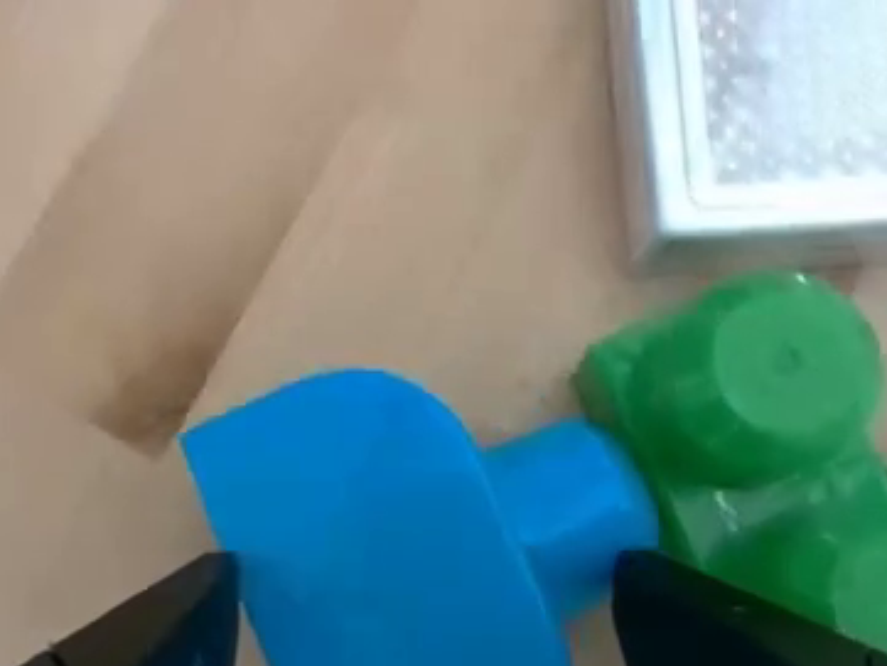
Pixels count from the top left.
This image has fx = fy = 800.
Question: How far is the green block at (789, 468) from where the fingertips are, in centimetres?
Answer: 4.9 centimetres

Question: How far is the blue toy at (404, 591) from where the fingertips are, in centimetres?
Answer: 0.5 centimetres

